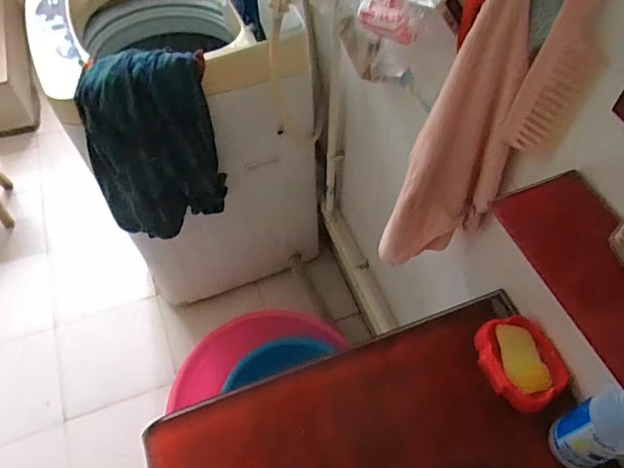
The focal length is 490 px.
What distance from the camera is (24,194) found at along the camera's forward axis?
6.375ft

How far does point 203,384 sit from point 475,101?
1.016 metres

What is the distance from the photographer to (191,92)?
3.154ft

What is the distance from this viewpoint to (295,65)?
1.005 metres

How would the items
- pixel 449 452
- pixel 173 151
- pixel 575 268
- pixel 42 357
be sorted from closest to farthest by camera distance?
pixel 575 268 < pixel 449 452 < pixel 173 151 < pixel 42 357

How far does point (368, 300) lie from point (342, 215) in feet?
0.846

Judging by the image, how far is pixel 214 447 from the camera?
0.608 m

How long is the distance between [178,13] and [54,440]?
1206 mm

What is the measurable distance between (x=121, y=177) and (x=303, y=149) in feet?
1.418

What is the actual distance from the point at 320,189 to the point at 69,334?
94.4 cm

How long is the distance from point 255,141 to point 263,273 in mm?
565

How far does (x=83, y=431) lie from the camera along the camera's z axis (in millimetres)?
1441

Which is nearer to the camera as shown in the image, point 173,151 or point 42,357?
point 173,151

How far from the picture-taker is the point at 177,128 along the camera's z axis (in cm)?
98.1

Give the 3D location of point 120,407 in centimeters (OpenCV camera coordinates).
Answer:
(-55.5, 50.8, 147.9)

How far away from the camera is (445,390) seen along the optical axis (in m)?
0.653

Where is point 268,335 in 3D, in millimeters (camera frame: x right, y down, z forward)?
(-118, 288, 1392)

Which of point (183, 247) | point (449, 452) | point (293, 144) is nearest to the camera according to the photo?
point (449, 452)

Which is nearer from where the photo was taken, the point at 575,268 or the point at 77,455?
the point at 575,268

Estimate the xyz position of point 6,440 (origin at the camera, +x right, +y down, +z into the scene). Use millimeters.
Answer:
(-846, 575, 1436)

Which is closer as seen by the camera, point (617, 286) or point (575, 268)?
point (617, 286)

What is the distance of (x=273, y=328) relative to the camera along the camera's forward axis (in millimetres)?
1420

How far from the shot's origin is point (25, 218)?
74.10 inches
